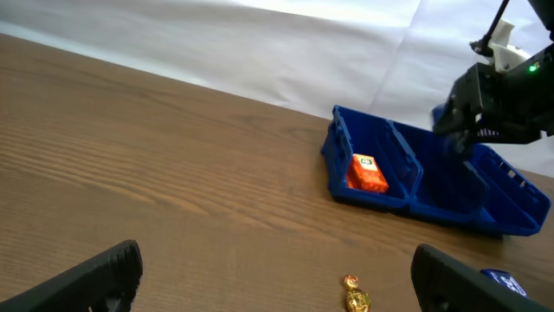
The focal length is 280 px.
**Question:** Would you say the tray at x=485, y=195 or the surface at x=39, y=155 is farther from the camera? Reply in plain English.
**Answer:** I think the tray at x=485, y=195.

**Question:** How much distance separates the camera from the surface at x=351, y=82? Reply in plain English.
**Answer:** It's 57.4 centimeters away.

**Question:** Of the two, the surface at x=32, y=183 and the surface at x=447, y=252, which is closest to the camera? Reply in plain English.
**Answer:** the surface at x=32, y=183

